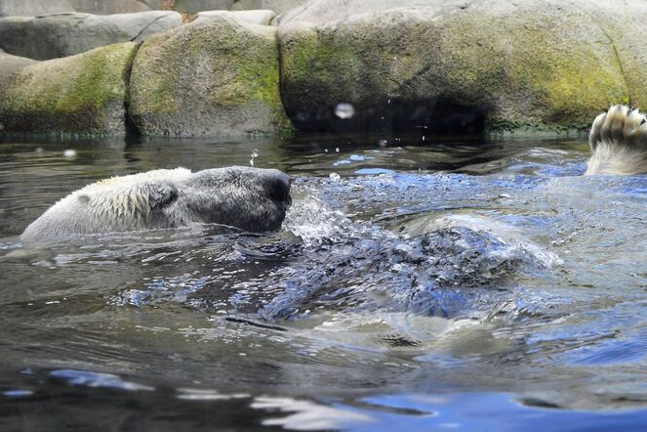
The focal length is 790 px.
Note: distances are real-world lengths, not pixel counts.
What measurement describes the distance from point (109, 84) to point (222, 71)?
1372 mm

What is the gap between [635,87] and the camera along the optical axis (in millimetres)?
8225

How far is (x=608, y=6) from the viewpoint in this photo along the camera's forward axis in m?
8.67

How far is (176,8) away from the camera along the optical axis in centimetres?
1799

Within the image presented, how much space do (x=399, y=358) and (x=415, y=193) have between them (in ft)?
9.40

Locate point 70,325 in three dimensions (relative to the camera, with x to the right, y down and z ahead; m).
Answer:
(-0.66, 0.28, 2.06)

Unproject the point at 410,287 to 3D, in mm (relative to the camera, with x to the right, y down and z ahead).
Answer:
(256, 211, 2335)

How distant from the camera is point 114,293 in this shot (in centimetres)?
250

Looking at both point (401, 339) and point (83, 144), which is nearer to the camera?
point (401, 339)

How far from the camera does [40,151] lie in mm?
7757

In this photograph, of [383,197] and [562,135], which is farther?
[562,135]

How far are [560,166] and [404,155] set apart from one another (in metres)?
1.37

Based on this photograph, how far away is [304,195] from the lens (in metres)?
4.59

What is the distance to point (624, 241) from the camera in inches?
115

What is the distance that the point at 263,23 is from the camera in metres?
13.5

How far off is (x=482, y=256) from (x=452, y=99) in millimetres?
6030

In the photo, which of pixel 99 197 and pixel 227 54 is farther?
pixel 227 54

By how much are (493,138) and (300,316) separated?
19.8 feet

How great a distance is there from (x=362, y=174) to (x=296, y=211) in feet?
5.24

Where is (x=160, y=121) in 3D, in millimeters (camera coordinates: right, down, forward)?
(-1836, -1061, 8935)

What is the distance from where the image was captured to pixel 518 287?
229 cm

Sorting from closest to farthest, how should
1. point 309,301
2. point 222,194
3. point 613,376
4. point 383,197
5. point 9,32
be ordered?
point 613,376, point 309,301, point 222,194, point 383,197, point 9,32

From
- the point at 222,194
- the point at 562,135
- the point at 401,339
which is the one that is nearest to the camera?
the point at 401,339
